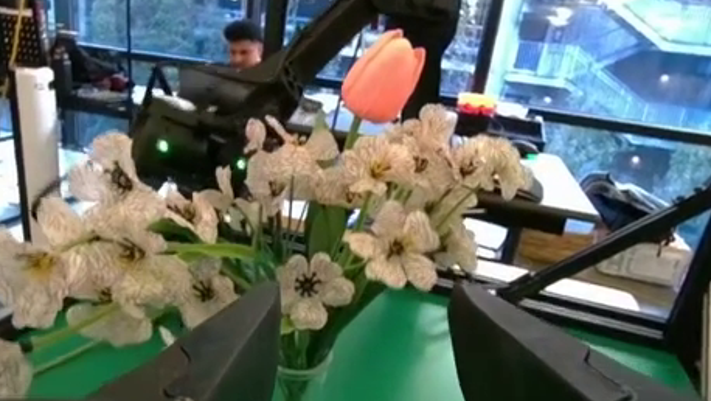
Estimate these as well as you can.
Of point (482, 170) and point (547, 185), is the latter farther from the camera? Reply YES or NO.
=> YES
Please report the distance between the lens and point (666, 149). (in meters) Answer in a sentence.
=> The depth of point (666, 149) is 3.40 meters.
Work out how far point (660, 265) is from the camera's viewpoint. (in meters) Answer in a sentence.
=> The distance between the lens and point (660, 265) is 3.33 meters.
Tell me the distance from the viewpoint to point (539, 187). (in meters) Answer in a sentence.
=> The estimated depth of point (539, 187) from the camera is 1.17 meters.
